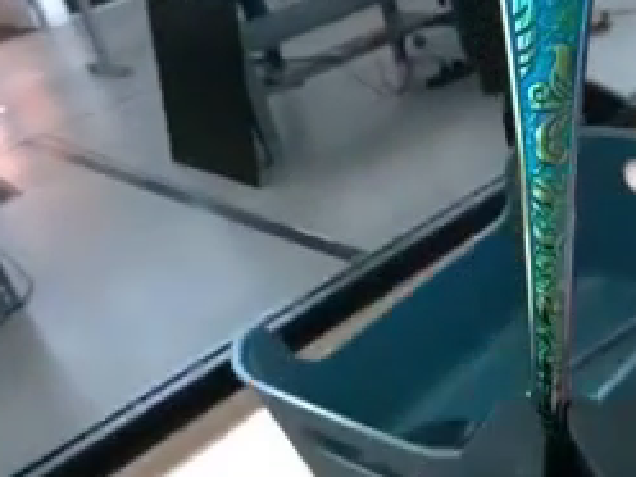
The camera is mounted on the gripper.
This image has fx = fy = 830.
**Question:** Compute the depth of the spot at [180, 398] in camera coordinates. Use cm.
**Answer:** ~42.0 cm.

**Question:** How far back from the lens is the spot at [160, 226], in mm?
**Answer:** ~3367 mm.

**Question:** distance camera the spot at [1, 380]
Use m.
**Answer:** ~2.601 m.

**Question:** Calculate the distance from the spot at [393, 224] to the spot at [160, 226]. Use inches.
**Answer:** ~41.2 in.

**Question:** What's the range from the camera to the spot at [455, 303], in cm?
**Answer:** ~37.0 cm.

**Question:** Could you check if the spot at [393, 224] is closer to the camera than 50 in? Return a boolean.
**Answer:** False

